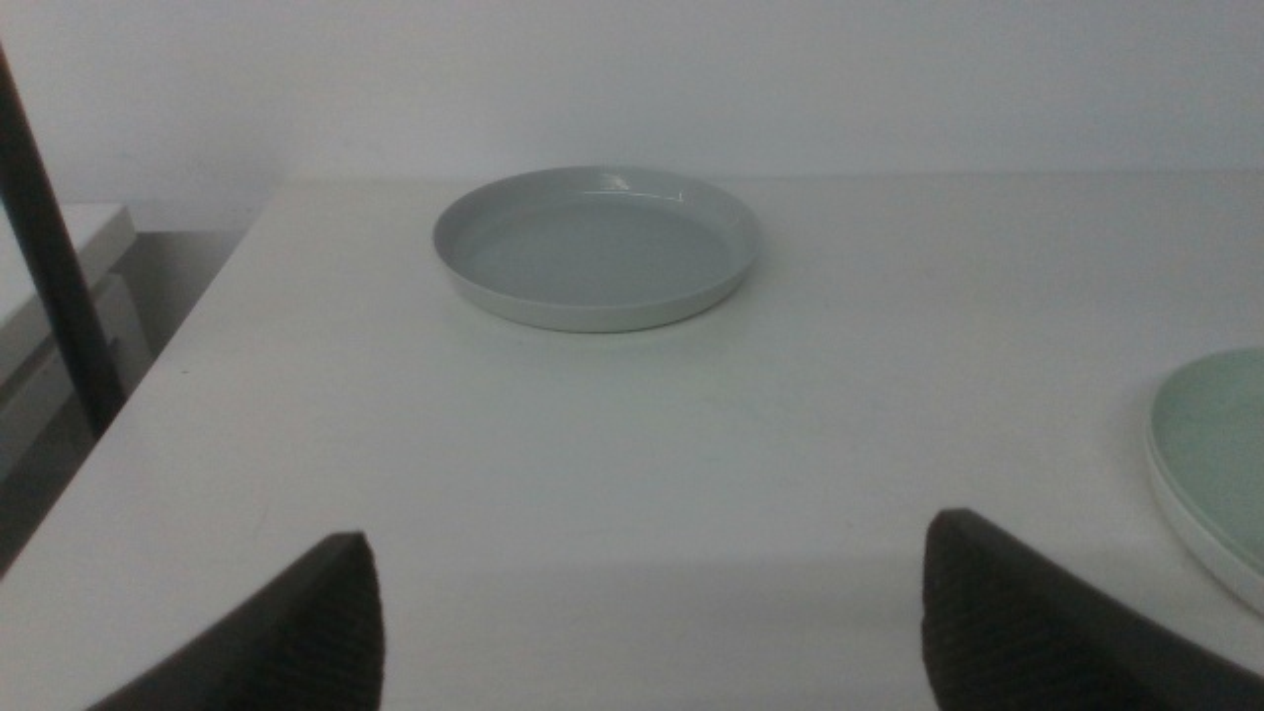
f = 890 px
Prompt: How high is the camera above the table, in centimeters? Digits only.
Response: 22.8

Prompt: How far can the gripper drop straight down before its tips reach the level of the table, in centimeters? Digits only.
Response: 13.8

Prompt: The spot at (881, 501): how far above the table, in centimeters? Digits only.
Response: 0.0

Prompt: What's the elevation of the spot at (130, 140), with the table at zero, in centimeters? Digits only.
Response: 3.7

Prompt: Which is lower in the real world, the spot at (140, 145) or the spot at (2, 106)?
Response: spot at (140, 145)

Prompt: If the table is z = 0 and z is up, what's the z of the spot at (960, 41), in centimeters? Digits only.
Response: 9.1

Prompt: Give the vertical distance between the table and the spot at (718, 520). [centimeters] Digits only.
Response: 0.0

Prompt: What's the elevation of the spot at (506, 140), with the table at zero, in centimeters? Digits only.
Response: 3.3

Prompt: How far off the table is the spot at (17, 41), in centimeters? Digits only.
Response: 10.0

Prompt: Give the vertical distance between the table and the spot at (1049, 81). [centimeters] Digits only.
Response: 6.5

